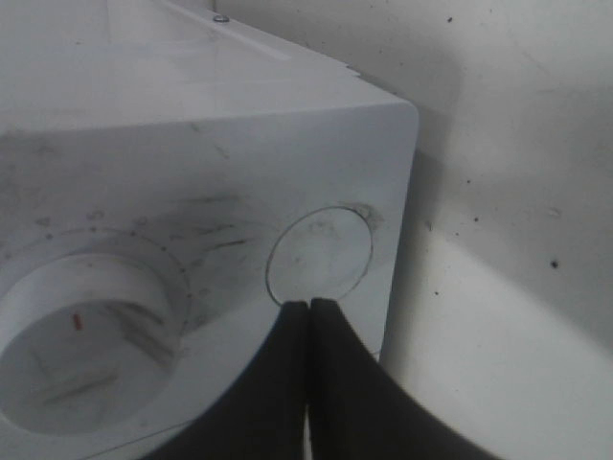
Q1. If you measured straight from the round button at (318, 251) to the surface at (138, 125) with a ruler, what would you get? (Unit: cm) Answer in JSON.
A1. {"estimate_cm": 6}

Q2. Where along the depth axis is the surface at (353, 376), counting from the camera? (Unit: cm) Answer in JSON.
A2. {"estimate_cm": 8}

Q3. Please tell me the depth of the round button at (318, 251) as seen from the camera. (Unit: cm) Answer in JSON.
A3. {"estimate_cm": 14}

Q4. The surface at (345, 138) or the surface at (138, 125), which one's closer? Answer in JSON.
A4. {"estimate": "surface at (138, 125)"}

Q5. Camera-to-surface at (488, 371) range? (Unit: cm) Answer in JSON.
A5. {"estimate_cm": 15}

